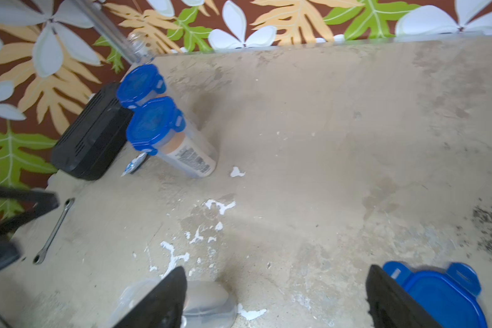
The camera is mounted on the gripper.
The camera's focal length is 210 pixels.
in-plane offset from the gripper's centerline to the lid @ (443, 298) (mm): right 197 and down 160
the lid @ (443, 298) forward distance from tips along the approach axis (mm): 91
